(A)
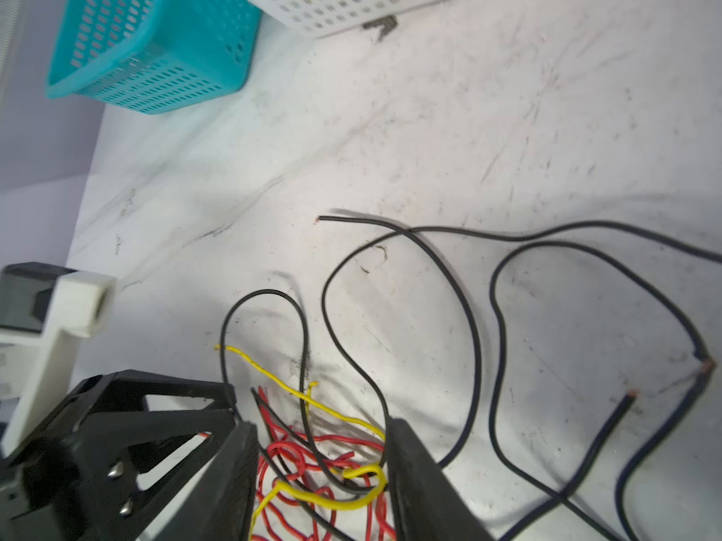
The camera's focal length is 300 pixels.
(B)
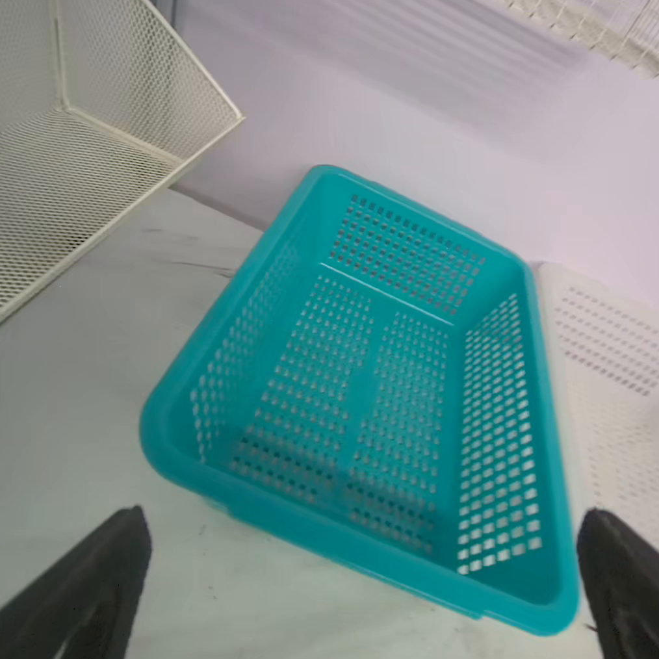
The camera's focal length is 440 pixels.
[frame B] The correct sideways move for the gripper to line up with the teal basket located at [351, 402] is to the left.
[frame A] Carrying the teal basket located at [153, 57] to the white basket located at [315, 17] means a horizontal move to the right in the frame.
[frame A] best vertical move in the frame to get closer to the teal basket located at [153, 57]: up
